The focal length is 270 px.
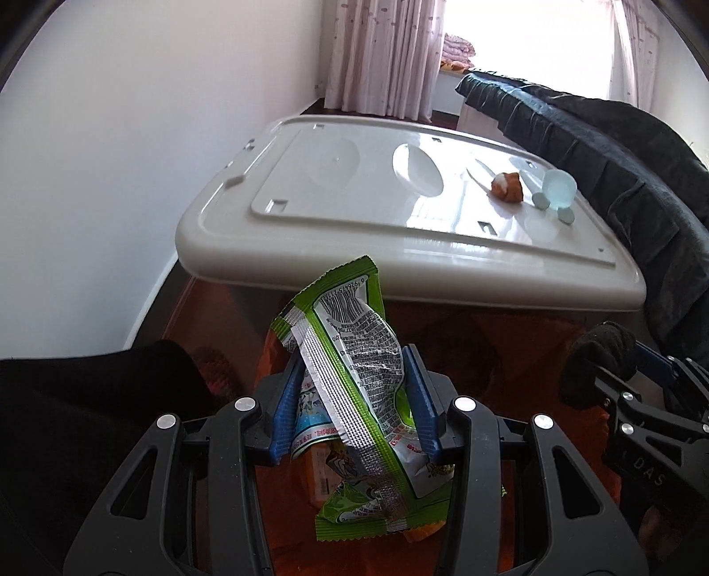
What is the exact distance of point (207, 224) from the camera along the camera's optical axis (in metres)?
0.234

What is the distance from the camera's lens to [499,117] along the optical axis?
0.757 meters

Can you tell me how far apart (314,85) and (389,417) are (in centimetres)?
210.3

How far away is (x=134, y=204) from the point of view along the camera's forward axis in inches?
15.26

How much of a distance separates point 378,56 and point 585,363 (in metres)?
2.054

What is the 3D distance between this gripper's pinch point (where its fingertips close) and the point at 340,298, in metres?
0.036

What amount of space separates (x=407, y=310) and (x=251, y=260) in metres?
0.145

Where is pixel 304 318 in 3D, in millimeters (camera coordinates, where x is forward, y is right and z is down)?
(109, -21, 12)

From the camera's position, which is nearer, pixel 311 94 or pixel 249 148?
pixel 249 148

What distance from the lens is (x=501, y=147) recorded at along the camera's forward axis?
0.487 m

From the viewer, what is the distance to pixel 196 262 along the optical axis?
20.7 cm

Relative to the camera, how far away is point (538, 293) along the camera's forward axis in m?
0.215

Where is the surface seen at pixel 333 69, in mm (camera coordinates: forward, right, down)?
(1474, -164, -1551)

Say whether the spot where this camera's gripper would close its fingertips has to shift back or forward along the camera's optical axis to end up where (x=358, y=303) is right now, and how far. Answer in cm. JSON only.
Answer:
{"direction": "back", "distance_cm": 2.0}

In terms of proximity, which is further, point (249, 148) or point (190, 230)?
point (249, 148)

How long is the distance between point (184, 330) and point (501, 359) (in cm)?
62.6

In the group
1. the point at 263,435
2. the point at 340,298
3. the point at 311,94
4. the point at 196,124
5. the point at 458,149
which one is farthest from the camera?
the point at 311,94

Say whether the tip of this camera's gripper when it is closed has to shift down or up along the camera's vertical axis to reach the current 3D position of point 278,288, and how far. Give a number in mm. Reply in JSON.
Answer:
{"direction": "up", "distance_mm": 34}

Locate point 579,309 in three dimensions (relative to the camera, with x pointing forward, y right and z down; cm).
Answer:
(22.2, 24.1, 2.3)

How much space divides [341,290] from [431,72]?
82.66 inches

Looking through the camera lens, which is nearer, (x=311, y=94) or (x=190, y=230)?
(x=190, y=230)

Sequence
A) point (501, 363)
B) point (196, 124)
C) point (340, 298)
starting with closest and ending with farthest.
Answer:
point (340, 298) < point (501, 363) < point (196, 124)

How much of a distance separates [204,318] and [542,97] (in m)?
1.169

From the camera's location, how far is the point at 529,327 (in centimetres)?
25.1

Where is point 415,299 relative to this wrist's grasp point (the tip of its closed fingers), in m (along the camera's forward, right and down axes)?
(0.086, 0.048, -0.026)

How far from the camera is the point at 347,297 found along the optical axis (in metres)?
0.112

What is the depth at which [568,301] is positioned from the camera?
0.217 m
